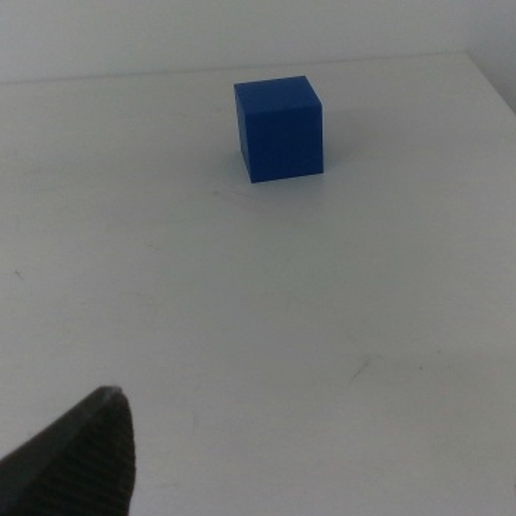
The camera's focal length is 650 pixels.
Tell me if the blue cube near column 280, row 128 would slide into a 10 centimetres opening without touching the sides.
Yes

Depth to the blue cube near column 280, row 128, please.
42.5 centimetres

